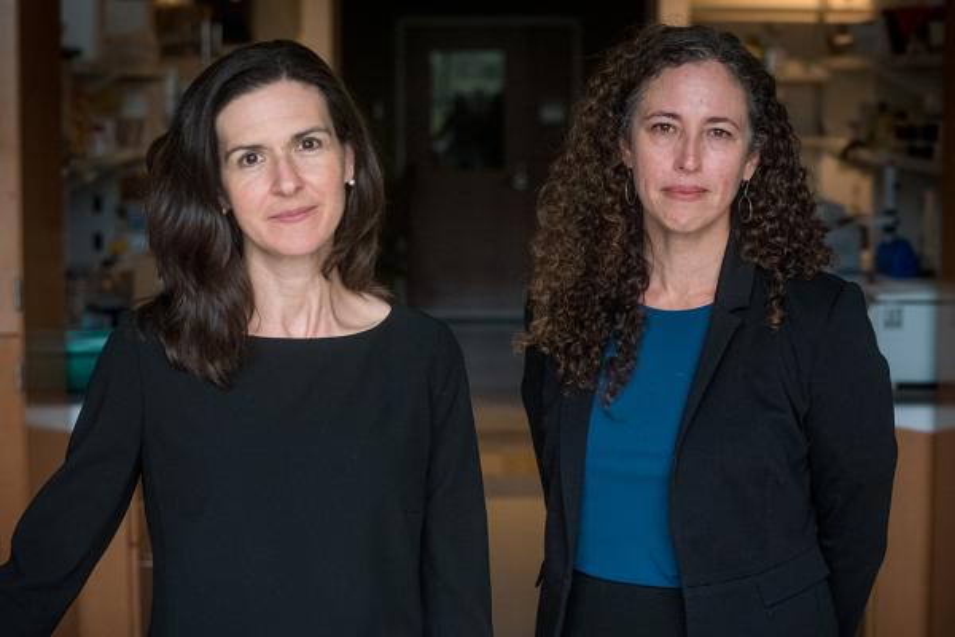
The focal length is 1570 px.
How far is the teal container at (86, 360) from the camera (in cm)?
401.6
